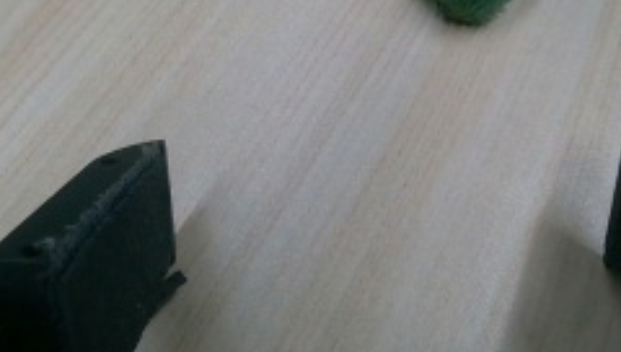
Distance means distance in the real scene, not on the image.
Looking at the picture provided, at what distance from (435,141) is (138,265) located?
0.208ft

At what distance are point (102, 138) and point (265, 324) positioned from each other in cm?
5.1

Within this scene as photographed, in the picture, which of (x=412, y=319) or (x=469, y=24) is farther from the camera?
(x=469, y=24)

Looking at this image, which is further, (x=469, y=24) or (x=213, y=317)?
(x=469, y=24)

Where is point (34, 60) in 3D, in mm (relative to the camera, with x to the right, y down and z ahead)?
(-61, -26, 126)

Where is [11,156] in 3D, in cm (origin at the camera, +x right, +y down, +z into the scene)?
(-6.0, -0.4, 11.7)

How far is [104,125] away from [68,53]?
0.072 feet

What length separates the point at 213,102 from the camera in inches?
4.72

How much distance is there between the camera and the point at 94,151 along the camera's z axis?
0.383 ft

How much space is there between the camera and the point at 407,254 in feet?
0.34

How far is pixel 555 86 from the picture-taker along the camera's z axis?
4.64 inches

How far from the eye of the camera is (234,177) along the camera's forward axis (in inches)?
4.43

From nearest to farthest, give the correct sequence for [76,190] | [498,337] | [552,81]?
[76,190]
[498,337]
[552,81]

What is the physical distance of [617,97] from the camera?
0.381 feet

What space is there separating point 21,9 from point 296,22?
0.07 metres

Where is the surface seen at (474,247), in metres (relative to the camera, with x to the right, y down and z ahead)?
(0.031, 0.013, 0.104)

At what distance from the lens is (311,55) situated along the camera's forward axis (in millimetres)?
124

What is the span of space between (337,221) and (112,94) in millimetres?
56

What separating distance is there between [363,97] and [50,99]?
6.7 centimetres

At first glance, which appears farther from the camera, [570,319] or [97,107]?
[97,107]

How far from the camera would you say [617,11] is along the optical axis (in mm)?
125

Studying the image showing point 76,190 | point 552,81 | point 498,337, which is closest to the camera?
point 76,190

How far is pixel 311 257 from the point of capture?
0.344 ft
